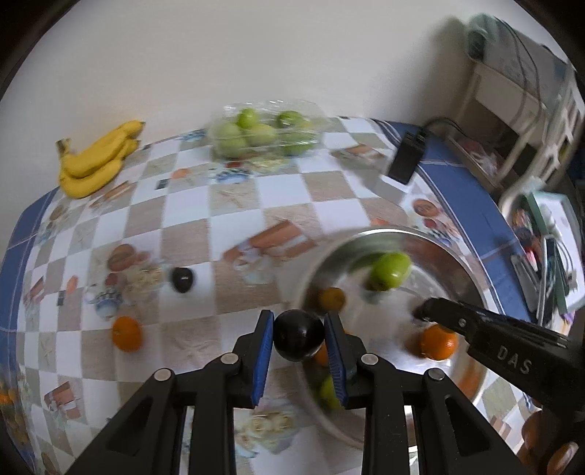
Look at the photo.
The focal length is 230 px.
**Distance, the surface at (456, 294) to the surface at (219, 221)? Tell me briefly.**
I get 30 centimetres.

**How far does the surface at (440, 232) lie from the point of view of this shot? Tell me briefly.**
Looks like 28 centimetres.

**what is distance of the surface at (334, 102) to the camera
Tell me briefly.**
The surface at (334, 102) sits about 39 centimetres away.

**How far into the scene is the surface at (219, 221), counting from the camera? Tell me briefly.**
The depth is 26 centimetres.

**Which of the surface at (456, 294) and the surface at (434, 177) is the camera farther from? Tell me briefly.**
The surface at (434, 177) is more distant.

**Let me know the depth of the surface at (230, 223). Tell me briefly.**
Looks like 26 centimetres.

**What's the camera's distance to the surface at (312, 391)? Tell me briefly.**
15 centimetres or so.

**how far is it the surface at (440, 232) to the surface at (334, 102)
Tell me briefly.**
Estimated: 34 centimetres.

